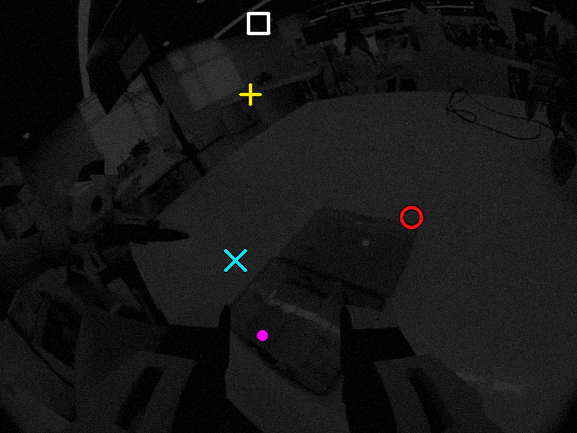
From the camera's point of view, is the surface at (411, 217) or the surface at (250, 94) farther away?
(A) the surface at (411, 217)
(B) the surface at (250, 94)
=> B
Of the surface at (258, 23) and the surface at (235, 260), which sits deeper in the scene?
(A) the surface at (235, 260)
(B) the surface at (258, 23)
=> B
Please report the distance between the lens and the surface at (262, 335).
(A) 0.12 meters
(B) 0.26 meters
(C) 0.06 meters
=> B
